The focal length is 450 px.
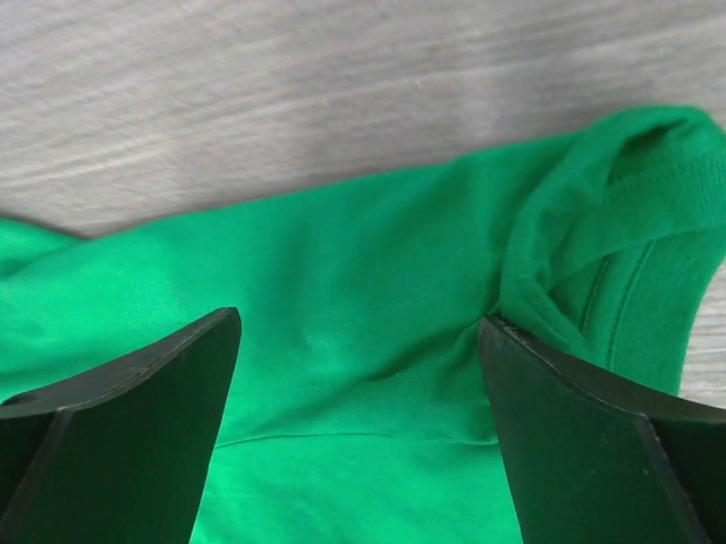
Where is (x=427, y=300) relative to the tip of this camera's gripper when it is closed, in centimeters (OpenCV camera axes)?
(2.4, -0.8, 0.6)

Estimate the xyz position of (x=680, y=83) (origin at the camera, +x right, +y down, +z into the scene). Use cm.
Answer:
(8.9, -5.3, 12.4)

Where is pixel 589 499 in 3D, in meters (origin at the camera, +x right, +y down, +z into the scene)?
(0.040, 0.040, 0.077)

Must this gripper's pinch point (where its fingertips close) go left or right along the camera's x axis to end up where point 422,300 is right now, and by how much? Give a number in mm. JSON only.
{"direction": "right", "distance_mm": 23}

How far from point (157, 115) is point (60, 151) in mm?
58

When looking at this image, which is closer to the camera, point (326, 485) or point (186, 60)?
point (186, 60)

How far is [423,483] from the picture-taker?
0.575 ft

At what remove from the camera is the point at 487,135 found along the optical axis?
0.143 metres

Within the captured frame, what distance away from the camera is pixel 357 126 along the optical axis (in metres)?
0.155

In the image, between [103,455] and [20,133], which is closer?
[103,455]

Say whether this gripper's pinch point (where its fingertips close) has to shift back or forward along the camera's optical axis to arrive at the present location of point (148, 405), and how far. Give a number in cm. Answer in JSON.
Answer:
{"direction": "back", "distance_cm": 6.1}

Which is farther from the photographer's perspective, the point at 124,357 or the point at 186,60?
the point at 186,60

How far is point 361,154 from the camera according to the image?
0.157m

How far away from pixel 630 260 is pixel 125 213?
0.198 meters

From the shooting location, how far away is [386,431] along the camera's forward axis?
0.553ft

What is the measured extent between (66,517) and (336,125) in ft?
0.433

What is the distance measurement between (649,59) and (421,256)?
3.44 inches

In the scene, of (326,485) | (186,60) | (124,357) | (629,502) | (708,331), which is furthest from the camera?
(326,485)

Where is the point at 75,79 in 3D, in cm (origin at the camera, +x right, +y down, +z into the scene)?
(-12.4, -8.2, 18.8)

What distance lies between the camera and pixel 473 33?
13.7cm

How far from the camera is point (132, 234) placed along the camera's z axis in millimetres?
188

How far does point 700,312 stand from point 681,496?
100 millimetres

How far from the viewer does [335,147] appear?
160 mm

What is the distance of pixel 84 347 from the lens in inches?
8.34

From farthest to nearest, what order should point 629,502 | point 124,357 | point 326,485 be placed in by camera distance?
point 326,485 → point 124,357 → point 629,502

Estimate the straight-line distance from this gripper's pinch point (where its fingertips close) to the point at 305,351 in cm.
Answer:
3.3

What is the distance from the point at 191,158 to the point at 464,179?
11.0 cm
